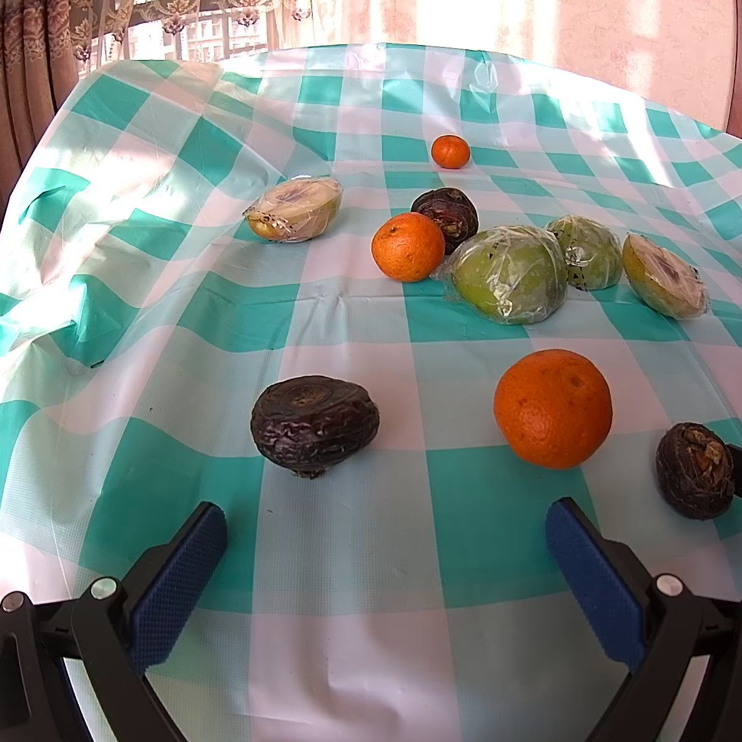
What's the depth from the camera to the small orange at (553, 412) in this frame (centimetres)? 10.7 centimetres
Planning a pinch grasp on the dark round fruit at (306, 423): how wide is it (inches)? 1.5 inches
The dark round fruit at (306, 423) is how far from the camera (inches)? 4.3 inches
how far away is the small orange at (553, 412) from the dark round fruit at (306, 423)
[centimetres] 7.2 centimetres
